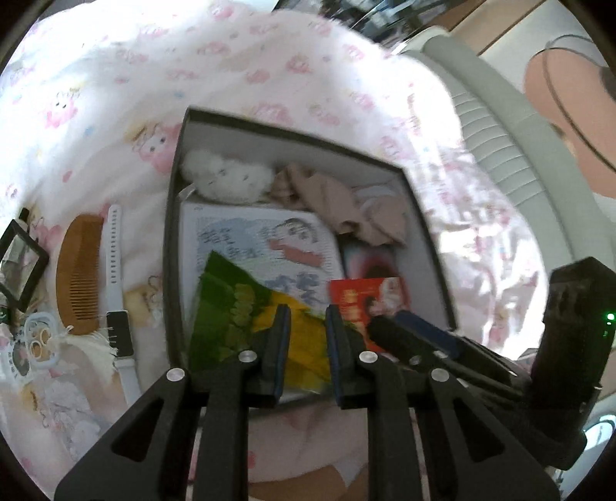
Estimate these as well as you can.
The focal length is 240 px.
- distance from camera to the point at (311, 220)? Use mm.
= 266
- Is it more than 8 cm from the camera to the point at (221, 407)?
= no
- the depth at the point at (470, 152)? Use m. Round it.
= 0.68
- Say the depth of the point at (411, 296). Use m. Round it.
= 0.30
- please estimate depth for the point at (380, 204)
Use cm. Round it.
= 30
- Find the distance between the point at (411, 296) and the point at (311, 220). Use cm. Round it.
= 17
